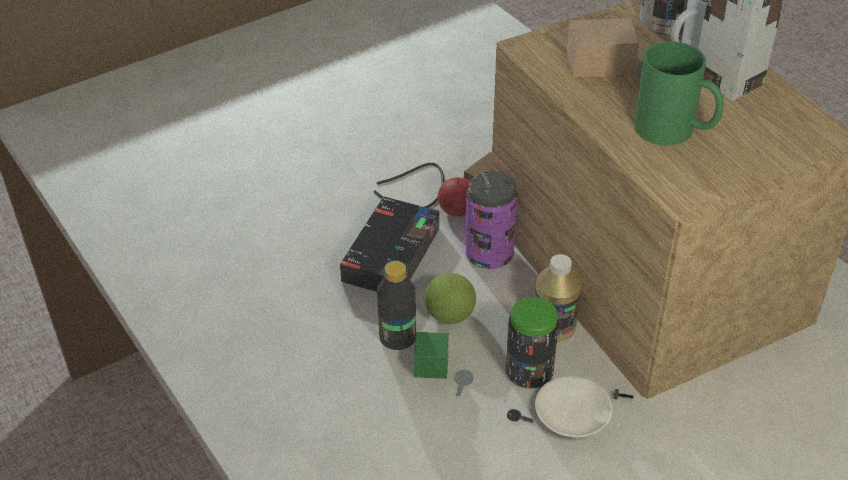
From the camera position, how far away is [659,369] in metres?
1.586

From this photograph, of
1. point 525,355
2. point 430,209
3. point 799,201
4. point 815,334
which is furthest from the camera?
point 430,209

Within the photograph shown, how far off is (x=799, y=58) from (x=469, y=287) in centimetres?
224.6

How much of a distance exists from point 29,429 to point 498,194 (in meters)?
1.369

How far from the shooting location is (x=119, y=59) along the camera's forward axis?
221.4 centimetres

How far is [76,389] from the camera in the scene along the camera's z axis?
8.603ft

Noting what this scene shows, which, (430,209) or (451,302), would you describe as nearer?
(451,302)

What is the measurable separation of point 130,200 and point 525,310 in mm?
751

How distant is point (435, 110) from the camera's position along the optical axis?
2118mm

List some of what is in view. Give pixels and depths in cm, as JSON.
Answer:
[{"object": "jar", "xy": [490, 220], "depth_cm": 173.6}, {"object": "mug", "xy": [673, 94], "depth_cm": 144.5}]

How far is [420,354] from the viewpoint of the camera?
5.328 ft

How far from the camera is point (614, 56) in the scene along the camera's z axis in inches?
62.66

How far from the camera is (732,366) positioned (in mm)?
1665

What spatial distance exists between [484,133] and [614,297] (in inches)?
22.09

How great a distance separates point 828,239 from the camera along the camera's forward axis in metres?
1.584

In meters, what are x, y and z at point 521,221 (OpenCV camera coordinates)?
(0.153, -0.029, 1.798)

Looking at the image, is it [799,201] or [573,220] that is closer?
[799,201]

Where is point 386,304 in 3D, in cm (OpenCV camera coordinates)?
(-5.3, 9.2, 163.1)
